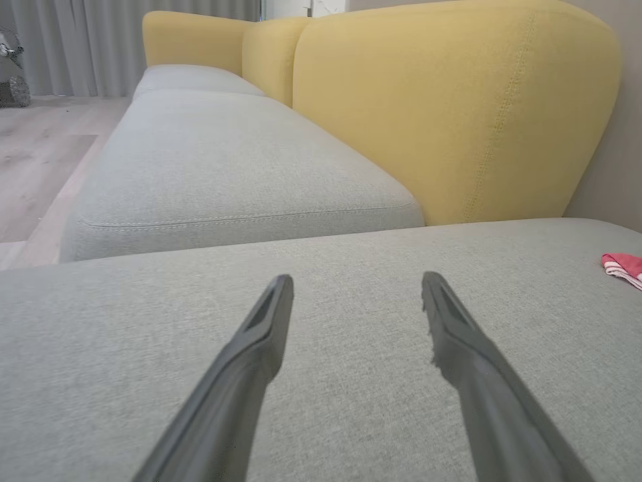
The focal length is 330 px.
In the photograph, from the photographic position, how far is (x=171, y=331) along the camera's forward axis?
21.4cm

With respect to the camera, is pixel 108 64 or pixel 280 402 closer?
pixel 280 402

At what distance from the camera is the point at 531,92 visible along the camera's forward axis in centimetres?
47.0

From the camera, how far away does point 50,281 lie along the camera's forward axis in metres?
0.264

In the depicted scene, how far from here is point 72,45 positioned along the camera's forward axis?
2.790 metres

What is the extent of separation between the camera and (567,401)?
17.4 centimetres

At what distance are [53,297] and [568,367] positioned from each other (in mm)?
360

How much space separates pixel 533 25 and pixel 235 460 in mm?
625

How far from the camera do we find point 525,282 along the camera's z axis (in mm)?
284

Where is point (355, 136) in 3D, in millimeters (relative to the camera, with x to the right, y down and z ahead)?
(95, -285, 899)

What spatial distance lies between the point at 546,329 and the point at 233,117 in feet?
2.771

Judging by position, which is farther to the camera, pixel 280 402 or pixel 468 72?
pixel 468 72

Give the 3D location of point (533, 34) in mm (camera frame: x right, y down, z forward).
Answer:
(311, -305, 452)

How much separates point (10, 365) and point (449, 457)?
240 mm

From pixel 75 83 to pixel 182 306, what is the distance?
11.730ft

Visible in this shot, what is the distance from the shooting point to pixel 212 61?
240.4 centimetres

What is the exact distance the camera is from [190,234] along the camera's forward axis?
1.465 feet

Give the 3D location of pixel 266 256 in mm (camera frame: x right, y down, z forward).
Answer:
(-50, 14, 310)

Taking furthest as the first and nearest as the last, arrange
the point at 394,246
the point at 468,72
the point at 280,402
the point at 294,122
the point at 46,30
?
the point at 46,30, the point at 294,122, the point at 468,72, the point at 394,246, the point at 280,402

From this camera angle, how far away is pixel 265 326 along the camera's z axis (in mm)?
84

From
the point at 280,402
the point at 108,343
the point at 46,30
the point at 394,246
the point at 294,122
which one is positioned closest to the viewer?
the point at 280,402

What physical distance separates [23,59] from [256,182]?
3.387 metres
